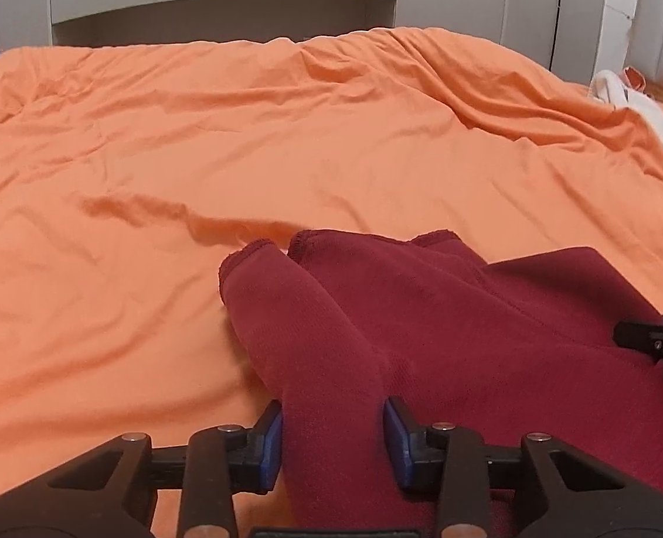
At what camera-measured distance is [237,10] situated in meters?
1.531

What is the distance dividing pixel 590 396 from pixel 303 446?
0.436 feet

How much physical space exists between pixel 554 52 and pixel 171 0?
1631 millimetres

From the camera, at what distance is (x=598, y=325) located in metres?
0.239

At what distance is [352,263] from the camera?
25.4 centimetres

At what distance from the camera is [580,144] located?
2.198 feet

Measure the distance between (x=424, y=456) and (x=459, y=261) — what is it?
197 millimetres

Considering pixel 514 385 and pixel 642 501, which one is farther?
pixel 514 385

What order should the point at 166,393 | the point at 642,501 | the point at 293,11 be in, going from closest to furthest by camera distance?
the point at 642,501 → the point at 166,393 → the point at 293,11

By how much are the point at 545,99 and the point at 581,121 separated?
0.080m

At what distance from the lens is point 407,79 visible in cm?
76.4

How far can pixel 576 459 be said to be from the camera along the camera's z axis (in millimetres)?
80

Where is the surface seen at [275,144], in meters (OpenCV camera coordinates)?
(-0.072, -0.162, 0.554)

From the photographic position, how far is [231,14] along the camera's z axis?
1.538 metres

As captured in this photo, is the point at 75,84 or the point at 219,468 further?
the point at 75,84

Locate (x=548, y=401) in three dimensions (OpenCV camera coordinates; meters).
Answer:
(0.094, 0.056, 0.167)

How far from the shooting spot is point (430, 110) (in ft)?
2.362

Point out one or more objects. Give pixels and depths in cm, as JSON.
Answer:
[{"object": "orange bedspread", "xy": [272, 135], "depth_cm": 57.8}]
